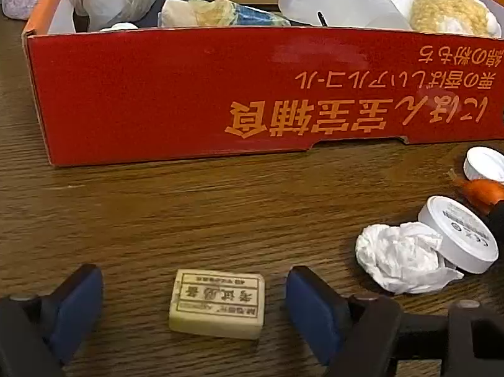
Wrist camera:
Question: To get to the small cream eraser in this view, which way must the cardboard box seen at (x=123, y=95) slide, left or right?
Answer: right

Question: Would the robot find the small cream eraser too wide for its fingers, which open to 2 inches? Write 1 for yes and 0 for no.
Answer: 0

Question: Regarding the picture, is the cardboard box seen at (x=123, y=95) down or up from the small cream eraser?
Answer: up

